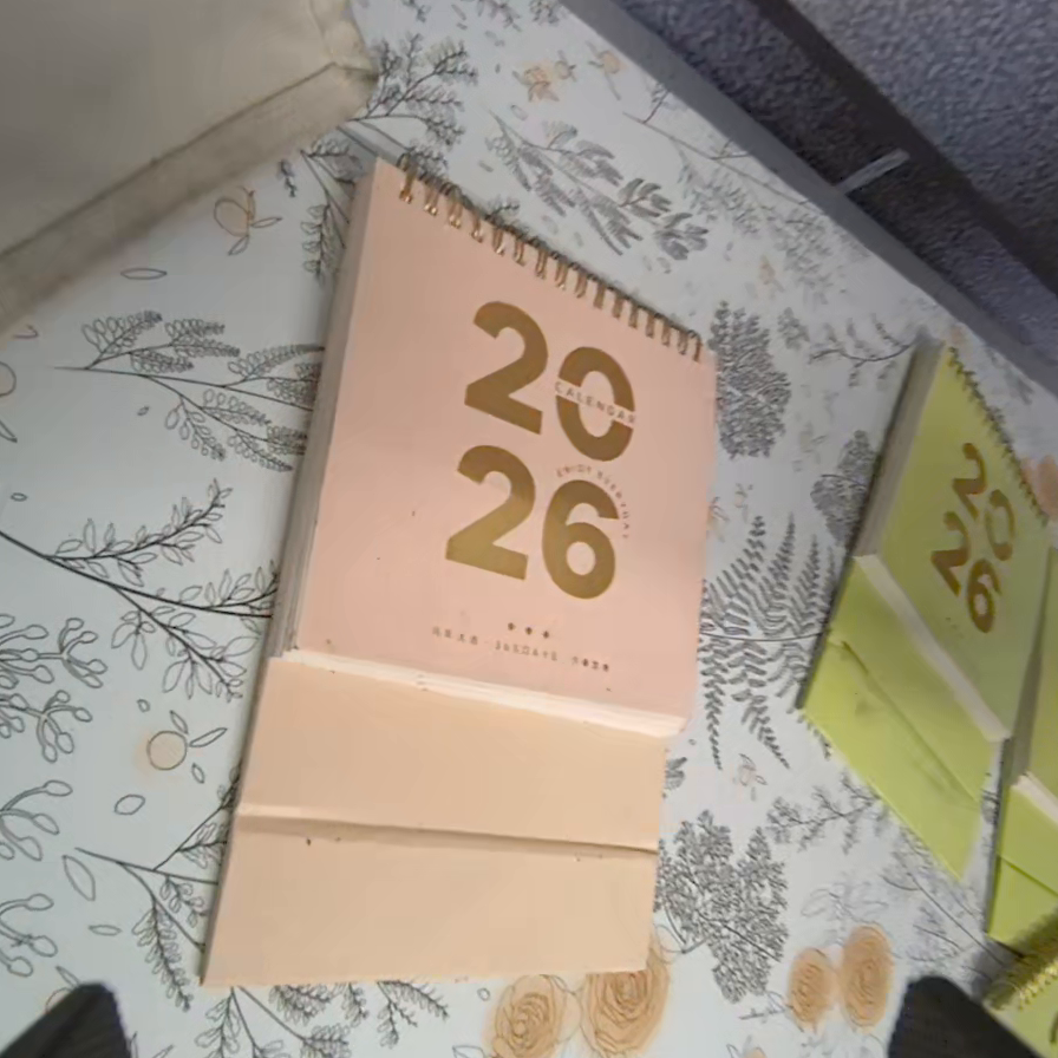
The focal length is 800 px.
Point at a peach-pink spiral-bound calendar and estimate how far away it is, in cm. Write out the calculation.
Location: (477, 683)
Opposite edges: (423, 974), (560, 256)
Size in pixels = √((560 − 423)² + (974 − 256)²) = 731 px
Real size ≈ 21.4 cm
Distance = focal length × real size ÷ size in pixels = 800 × 21.4 ÷ 731 = 23.4 cm
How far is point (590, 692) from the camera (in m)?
0.261
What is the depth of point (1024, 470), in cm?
49.4
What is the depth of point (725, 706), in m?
0.316
